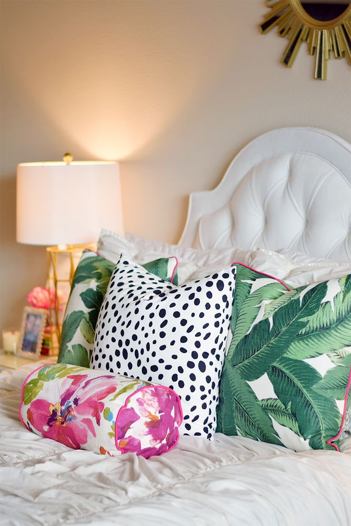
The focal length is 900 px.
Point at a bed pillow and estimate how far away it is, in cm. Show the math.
Position in the image: (168, 336)
Endpoints: (116, 265), (215, 426)
Size in pixels = sqrt((215 - 116)**2 + (426 - 265)**2) = 189 px
Actual size ~ 48.3 cm
Distance = focal length * actual size / size in pixels = 900 * 48.3 / 189 = 230.0 cm
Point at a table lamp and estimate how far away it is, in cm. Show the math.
Position in the image: (67, 210)
Endpoints: (51, 335), (79, 161)
Size in pixels = sqrt((79 - 51)**2 + (335 - 161)**2) = 176 px
Actual size ~ 65.0 cm
Distance = focal length * actual size / size in pixels = 900 * 65.0 / 176 = 332.4 cm
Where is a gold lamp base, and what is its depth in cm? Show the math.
Position in the image: (56, 279)
Endpoints: (49, 354), (66, 244)
Size in pixels = sqrt((66 - 49)**2 + (354 - 244)**2) = 111 px
Actual size ~ 43.7 cm
Distance = focal length * actual size / size in pixels = 900 * 43.7 / 111 = 354.3 cm
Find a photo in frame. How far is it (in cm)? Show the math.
Position in the image: (31, 332)
Endpoints: (28, 358), (35, 307)
Size in pixels = sqrt((35 - 28)**2 + (358 - 307)**2) = 51 px
Actual size ~ 19.9 cm
Distance = focal length * actual size / size in pixels = 900 * 19.9 / 51 = 351.2 cm
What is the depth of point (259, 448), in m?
2.212
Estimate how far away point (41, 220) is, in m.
3.330
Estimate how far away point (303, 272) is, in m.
2.438
